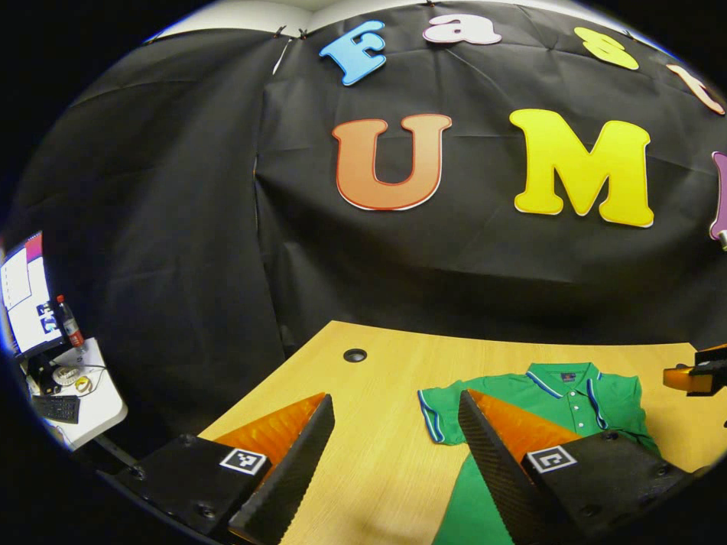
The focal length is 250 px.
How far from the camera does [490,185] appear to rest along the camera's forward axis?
44.0 cm

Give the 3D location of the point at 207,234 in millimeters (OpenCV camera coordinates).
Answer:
(-377, -104, 497)

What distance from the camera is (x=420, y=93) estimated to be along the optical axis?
41.7 centimetres

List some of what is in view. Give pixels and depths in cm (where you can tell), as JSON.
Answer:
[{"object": "shirt", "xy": [555, 403], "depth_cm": 26.1}, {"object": "bench", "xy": [370, 464]}, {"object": "black cloth wall", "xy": [202, 226], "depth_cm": 48.1}, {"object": "monitor", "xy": [27, 293]}, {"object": "bottle", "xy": [69, 322]}, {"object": "small white table", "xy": [99, 394]}]

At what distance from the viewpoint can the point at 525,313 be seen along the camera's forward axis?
0.493 m

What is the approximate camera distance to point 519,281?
18.79 inches

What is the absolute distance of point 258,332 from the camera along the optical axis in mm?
654

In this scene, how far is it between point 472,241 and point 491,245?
1.69 inches

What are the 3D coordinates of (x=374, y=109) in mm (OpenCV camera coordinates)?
(16, -448, 470)

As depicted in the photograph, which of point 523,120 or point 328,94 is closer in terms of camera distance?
point 523,120

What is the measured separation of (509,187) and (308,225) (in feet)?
1.630

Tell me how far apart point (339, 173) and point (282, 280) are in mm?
380

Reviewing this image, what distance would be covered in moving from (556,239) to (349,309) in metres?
0.565

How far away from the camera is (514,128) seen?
0.370 meters

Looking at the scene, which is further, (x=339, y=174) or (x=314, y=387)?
(x=339, y=174)

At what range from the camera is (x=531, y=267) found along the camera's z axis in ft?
1.497

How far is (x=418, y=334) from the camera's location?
0.538 meters

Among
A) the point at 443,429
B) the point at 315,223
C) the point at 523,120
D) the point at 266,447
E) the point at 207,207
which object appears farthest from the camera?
the point at 315,223
